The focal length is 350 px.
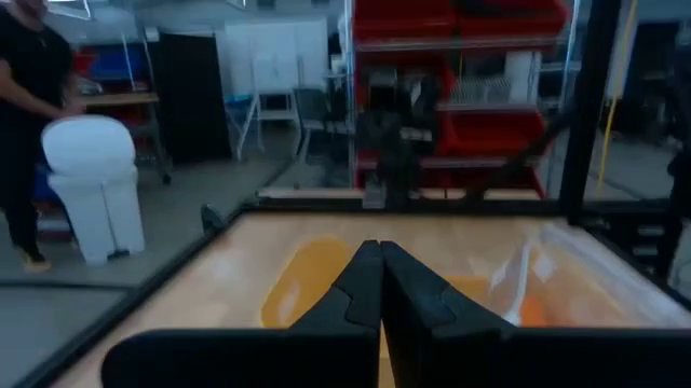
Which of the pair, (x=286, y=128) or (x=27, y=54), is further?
(x=286, y=128)

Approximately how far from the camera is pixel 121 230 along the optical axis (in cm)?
237.9

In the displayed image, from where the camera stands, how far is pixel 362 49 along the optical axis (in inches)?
76.23

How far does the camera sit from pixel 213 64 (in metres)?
4.441

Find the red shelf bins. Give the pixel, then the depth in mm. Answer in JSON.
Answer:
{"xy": [454, 25], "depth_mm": 1851}

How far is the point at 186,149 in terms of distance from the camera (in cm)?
430.0

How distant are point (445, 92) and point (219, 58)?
12.316 ft

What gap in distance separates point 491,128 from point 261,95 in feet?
11.706

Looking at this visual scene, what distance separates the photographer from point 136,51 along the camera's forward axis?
4.150 metres

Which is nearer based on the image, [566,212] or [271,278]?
[271,278]

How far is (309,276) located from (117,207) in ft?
8.073

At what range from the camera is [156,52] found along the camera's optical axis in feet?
12.999

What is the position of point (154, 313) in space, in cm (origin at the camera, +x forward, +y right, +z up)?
(47.6, -26.5, -16.0)

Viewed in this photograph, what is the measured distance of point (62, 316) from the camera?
1.702 metres

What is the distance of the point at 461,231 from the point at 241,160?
454.7 cm

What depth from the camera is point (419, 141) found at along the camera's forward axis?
571 mm

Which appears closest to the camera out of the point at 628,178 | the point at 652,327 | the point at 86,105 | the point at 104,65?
the point at 652,327

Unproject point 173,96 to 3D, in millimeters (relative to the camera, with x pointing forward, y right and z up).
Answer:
(4061, -2040, 1179)
